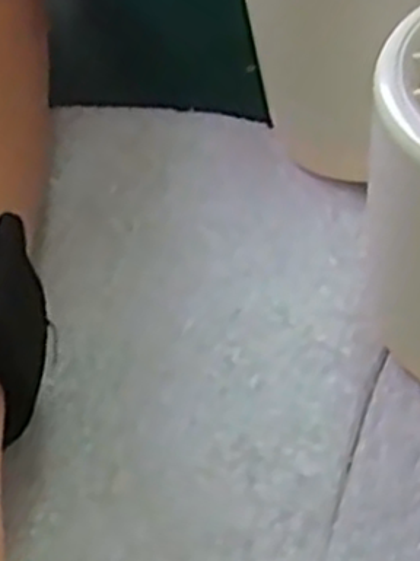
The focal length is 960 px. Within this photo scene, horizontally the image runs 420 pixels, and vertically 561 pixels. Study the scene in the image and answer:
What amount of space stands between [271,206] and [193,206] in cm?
1.8

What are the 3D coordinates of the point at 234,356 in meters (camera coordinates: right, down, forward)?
(0.005, 0.015, 0.186)

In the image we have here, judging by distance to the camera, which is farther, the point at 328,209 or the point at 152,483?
the point at 328,209

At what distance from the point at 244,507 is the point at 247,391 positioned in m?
0.025

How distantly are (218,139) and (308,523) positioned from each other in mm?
109

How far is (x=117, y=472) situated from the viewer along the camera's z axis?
172 millimetres

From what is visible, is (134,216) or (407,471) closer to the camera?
(407,471)

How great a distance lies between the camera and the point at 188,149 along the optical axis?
0.770 ft

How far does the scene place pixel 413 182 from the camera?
14.4cm

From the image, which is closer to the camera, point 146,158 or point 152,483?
point 152,483

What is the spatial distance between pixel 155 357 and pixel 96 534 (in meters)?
0.039

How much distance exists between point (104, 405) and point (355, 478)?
0.050m

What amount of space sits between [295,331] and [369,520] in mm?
44

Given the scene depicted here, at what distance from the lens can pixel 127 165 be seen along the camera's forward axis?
23.4 cm

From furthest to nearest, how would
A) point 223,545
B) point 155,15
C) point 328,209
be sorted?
1. point 155,15
2. point 328,209
3. point 223,545

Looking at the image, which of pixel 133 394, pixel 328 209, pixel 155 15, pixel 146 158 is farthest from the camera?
pixel 155 15

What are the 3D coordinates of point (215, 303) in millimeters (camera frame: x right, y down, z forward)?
(1, 5, 196)

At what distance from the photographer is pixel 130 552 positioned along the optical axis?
161 millimetres

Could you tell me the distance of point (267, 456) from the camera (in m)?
0.169

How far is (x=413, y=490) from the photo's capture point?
0.160 m

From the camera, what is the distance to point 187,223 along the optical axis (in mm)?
216

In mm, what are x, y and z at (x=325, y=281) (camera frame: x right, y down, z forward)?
(23, 0, 194)

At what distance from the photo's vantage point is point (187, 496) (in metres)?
0.166
